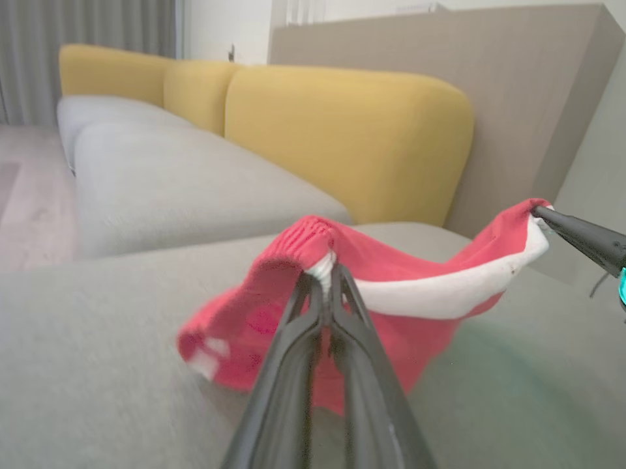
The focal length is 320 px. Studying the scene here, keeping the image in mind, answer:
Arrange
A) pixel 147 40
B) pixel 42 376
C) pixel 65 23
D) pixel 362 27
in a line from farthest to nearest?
1. pixel 147 40
2. pixel 65 23
3. pixel 362 27
4. pixel 42 376

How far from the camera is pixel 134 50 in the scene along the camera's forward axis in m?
3.00

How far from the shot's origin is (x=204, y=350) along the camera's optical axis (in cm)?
21.5

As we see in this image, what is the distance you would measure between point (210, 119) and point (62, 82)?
56.06 inches

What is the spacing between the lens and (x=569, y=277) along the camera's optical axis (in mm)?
953

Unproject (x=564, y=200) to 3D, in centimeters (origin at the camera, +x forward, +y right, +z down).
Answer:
(95.1, 78.1, -10.7)

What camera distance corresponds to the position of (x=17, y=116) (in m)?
2.68

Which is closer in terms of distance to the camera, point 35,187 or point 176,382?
point 176,382

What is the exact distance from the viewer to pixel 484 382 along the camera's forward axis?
271mm

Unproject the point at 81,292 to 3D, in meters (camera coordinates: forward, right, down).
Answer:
(0.296, -0.214, 0.054)

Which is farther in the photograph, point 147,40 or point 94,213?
point 147,40

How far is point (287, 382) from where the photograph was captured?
2.55 inches

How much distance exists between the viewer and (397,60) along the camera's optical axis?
112.0 cm

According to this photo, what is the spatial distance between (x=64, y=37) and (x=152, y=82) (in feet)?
3.54

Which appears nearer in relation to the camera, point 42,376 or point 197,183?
point 42,376

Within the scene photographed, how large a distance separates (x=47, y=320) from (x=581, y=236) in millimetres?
441

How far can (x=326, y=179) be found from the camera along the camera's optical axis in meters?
0.98

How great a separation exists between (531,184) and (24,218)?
169.7 cm

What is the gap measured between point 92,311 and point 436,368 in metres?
0.30

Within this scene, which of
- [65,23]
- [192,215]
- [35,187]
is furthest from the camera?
[65,23]

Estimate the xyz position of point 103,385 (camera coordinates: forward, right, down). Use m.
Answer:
(0.208, -0.139, 0.101)

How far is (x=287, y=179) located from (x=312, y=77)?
40.8cm

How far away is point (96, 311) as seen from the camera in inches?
10.74
